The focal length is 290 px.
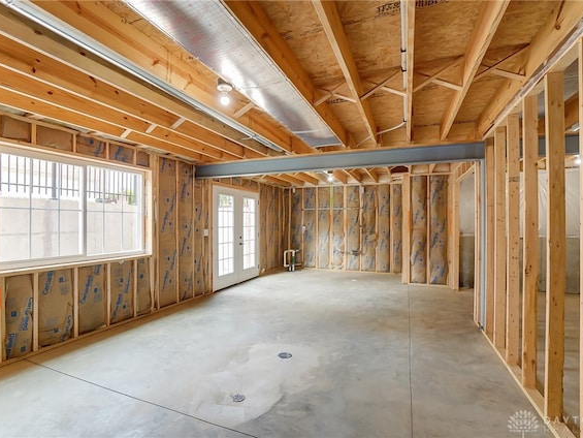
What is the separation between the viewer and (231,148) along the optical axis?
4.45 meters

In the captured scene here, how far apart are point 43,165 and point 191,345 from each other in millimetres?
2599

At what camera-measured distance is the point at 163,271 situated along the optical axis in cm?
466

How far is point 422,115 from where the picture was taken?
3.44 meters

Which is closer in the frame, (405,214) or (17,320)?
(17,320)

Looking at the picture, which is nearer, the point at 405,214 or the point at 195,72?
the point at 195,72

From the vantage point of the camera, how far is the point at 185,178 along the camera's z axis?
5042 mm

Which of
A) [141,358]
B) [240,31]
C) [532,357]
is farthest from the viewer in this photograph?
[141,358]

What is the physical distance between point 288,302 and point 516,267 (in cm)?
327

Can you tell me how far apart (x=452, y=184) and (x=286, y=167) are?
3.65m

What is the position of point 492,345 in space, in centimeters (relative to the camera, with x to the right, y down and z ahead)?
(219, 138, 320)

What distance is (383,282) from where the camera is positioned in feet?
21.5

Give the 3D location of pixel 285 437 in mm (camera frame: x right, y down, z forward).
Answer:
(-40, 1392, 1878)

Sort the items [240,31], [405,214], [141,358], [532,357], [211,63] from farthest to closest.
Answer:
1. [405,214]
2. [141,358]
3. [532,357]
4. [211,63]
5. [240,31]

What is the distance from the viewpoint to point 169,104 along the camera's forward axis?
2.75 meters

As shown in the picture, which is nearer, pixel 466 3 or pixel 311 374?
pixel 466 3

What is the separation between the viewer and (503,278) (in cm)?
315

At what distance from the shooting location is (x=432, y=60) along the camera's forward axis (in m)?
2.27

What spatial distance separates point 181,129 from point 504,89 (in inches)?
132

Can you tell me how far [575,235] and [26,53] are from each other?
27.2 feet

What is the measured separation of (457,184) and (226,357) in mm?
5116

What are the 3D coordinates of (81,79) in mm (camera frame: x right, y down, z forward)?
(-1740, -1155, 2434)

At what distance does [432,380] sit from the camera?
2524 millimetres
